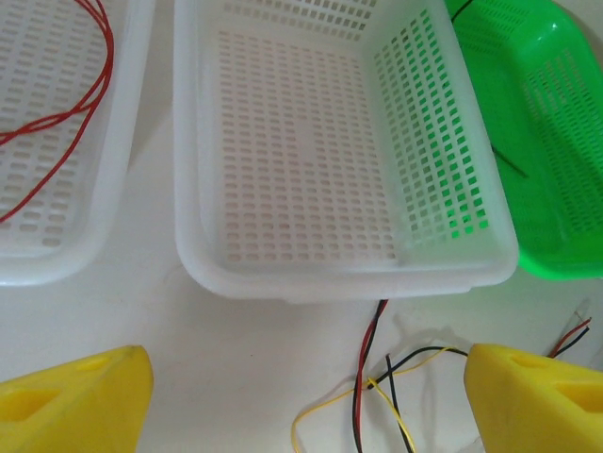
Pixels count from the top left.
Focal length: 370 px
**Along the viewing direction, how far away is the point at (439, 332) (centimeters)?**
It's roughly 36.8 cm from the lens.

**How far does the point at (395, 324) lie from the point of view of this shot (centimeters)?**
Estimated at 35.4 cm.

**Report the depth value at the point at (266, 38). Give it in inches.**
Looks like 16.1 in.

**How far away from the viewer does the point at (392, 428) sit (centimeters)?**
I'd say 31.8 cm.

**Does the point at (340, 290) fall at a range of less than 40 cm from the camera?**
yes

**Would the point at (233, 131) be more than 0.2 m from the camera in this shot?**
yes

